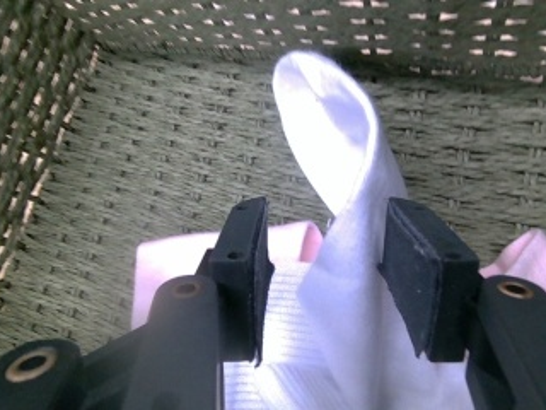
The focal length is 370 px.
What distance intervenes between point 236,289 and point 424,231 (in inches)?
1.66

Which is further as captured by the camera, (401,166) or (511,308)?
(401,166)

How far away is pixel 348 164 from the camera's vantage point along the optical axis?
155 millimetres

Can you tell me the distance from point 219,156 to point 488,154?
0.13m

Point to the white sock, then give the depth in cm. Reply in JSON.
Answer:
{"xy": [335, 128], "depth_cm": 15.3}

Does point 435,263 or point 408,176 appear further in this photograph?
point 408,176

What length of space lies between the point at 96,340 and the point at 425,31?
219 mm

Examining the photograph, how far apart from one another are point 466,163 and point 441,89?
0.04 meters

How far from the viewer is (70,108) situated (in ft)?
0.80

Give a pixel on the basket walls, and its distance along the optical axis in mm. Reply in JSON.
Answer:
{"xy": [11, 128], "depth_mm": 215}

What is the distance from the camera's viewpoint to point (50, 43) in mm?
224

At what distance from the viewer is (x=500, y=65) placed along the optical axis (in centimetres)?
15.3

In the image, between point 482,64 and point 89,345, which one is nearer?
point 482,64

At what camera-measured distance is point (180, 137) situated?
0.21 meters

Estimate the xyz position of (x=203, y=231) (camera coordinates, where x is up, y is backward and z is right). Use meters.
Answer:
(-0.014, -0.194, -0.035)

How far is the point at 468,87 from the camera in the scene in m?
0.16

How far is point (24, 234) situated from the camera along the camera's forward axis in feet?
0.77

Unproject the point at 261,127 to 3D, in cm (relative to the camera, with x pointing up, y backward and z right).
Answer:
(4.1, -19.5, -0.5)

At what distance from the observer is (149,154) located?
21.8 centimetres
